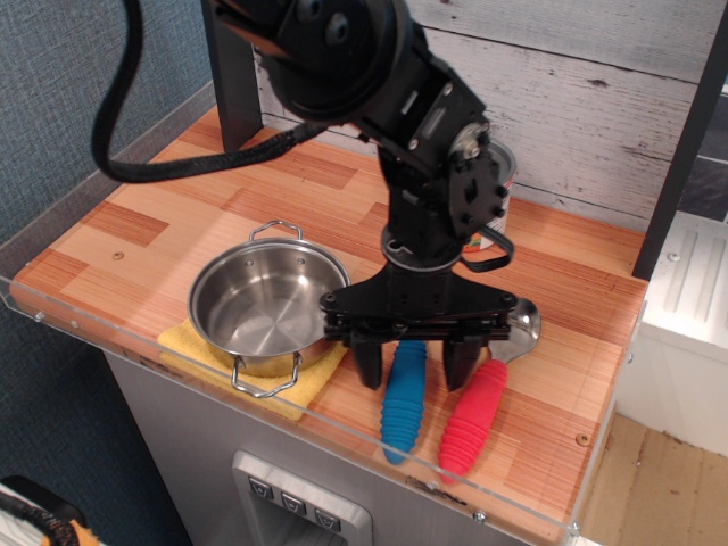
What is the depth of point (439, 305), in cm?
35.0
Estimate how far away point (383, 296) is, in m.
0.37
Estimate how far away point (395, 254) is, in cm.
32.4
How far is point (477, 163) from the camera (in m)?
0.28
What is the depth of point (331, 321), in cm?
37.2
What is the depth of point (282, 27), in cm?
18.0
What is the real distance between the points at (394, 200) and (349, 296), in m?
0.07
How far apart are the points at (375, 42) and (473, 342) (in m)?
0.20
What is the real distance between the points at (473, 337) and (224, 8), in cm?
22.7
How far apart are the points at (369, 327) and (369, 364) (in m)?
0.02
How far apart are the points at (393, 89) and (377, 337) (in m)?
0.18
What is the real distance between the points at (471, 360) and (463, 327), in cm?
2.0
